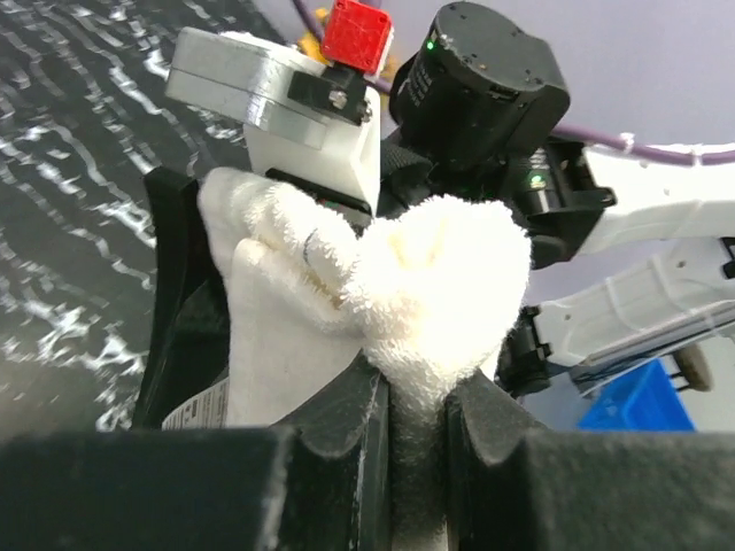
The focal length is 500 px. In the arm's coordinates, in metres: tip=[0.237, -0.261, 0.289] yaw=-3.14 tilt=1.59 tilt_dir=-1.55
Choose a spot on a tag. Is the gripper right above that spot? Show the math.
Tag: pixel (200, 413)
Where the gripper would land: (86, 518)
Gap right in the picture: about -0.011 m (as if seen from straight overhead; perspective puts the point's pixel right of the landing spot)
Gap up in the picture: about 0.013 m
Picture right, in the arm's axes = (cos(yaw), sin(yaw)) = (cos(-3.14), sin(-3.14)) = (-1.000, -0.002)
Picture up, in the arm's axes = (-sin(yaw), cos(yaw)) = (0.002, -1.000)
Move = gap right * picture right + gap up * picture up = -0.011 * (-1.000, -0.002) + 0.013 * (0.002, -1.000) = (0.011, -0.013) m
Target = tip + move = (0.237, -0.261) + (0.011, -0.013) = (0.248, -0.274) m
Distance to move = sqrt(0.011^2 + (-0.013)^2) = 0.017 m
Lined up (within 0.02 m)? 0.017 < 0.02, so yes
